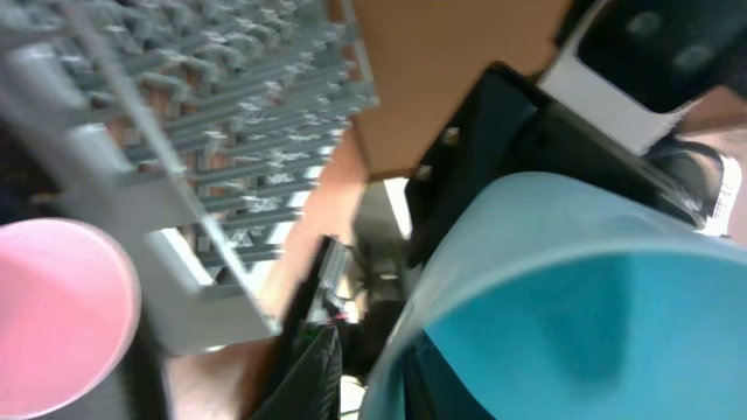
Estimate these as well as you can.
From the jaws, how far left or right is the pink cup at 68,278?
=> 0.146 m left
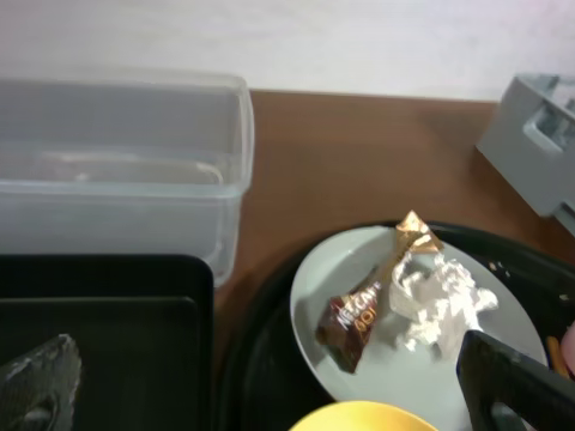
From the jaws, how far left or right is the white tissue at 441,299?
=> 0.121 m right
